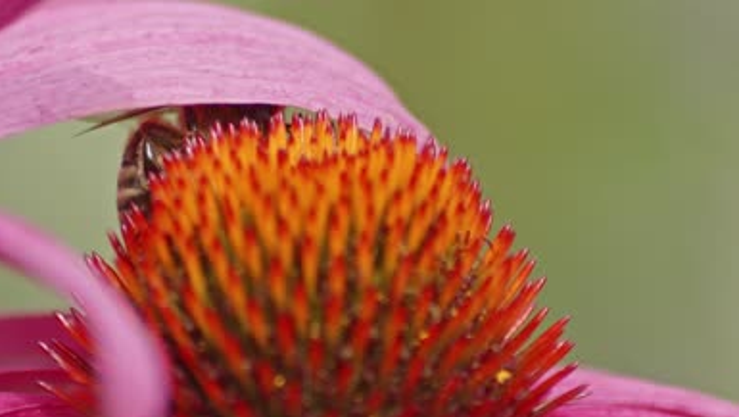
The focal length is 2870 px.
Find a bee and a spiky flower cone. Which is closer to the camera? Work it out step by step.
Bee: pixel (171, 139), depth ≈ 19.9 cm
Spiky flower cone: pixel (327, 308), depth ≈ 17.8 cm
Comparison: 17.8 < 19.9
Answer: spiky flower cone
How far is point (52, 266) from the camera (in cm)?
14.7
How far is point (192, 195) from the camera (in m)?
0.185
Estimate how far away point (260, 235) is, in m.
0.182
